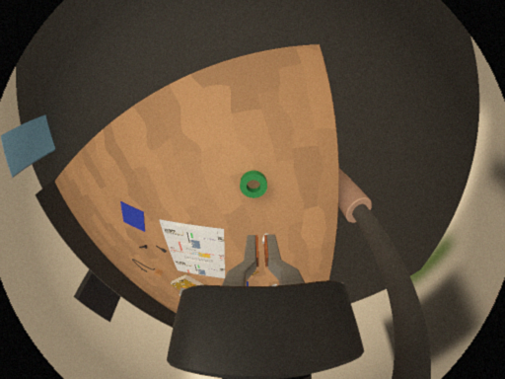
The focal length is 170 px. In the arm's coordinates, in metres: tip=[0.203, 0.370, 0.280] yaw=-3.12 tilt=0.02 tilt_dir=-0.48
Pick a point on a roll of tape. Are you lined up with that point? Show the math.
Roll of tape: pixel (251, 190)
Going straight down, the gripper lands at: (257, 148)
Offset right in the picture ≈ -0.015 m
Offset up in the picture ≈ -0.097 m
Picture right, in the arm's axes = (cos(yaw), sin(yaw)) = (cos(-3.12), sin(-3.12)) = (-1.000, -0.022)
Picture up, in the arm's axes = (-sin(yaw), cos(yaw)) = (0.022, -1.000)
Move = offset right × picture right + offset up × picture up = -0.015 × (-1.000, -0.022) + (-0.097) × (0.022, -1.000) = (0.013, 0.097) m
Target = tip + move = (0.203, 0.370) + (0.013, 0.097) = (0.216, 0.467) m
Length of the move = √(0.013² + 0.097²) = 0.098 m
Lined up (within 0.02 m)? 0.098 ≥ 0.02, so no
